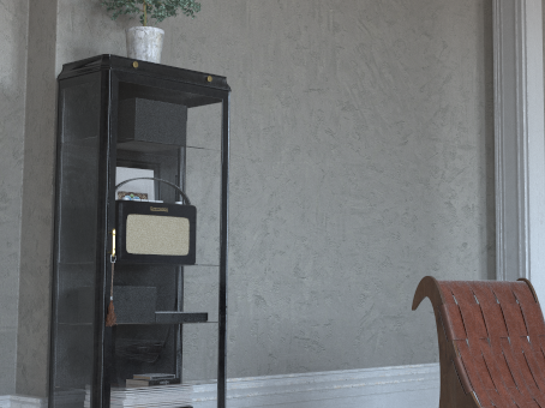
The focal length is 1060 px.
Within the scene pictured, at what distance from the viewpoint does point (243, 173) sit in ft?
15.8

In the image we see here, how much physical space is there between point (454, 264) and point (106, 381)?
2.86 metres

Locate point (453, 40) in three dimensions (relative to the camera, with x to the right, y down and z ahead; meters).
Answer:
(1.03, -0.94, 6.01)

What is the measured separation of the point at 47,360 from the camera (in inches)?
152

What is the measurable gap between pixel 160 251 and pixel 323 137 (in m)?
1.72

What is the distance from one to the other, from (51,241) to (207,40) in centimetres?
130

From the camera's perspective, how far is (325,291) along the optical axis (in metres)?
5.17

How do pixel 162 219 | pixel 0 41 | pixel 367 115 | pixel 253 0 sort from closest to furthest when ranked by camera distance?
pixel 162 219
pixel 0 41
pixel 253 0
pixel 367 115

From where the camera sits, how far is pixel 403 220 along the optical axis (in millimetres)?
5612

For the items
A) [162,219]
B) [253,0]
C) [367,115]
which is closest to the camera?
[162,219]

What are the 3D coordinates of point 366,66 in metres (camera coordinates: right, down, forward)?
(0.49, -0.71, 5.47)

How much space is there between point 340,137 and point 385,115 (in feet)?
1.26

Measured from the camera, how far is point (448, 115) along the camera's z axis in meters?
5.94

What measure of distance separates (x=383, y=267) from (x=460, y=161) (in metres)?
0.91

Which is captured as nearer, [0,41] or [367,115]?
[0,41]

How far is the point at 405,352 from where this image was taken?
556 cm

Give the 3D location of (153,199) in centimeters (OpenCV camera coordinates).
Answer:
(-41, -2, 369)

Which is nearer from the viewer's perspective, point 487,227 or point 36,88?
point 36,88

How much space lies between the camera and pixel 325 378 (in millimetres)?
5071

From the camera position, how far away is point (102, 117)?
3.58 m

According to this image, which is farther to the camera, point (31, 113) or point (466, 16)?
point (466, 16)

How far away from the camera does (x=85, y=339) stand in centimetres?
357

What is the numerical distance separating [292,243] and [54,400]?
5.43 ft
